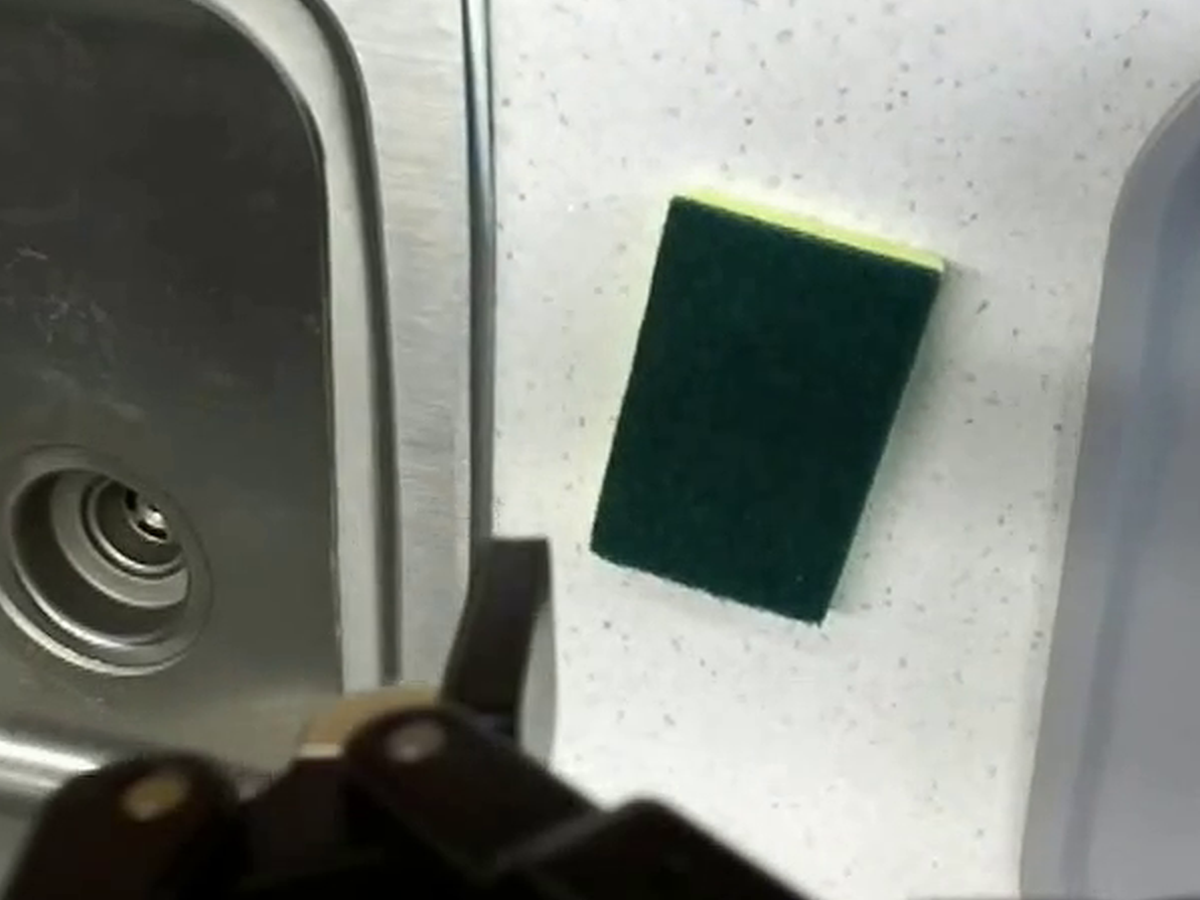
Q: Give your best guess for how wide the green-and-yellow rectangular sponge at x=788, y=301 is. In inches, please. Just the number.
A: 2.7
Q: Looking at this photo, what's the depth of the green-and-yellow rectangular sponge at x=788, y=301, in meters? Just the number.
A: 0.371
